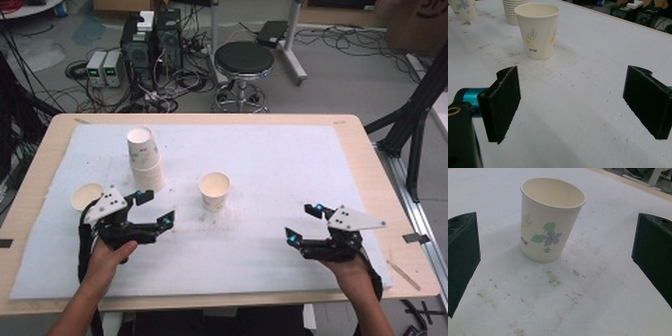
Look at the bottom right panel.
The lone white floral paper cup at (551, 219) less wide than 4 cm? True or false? False
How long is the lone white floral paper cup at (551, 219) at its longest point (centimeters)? About 9.7 cm
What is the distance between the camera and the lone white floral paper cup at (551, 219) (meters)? About 0.206 m
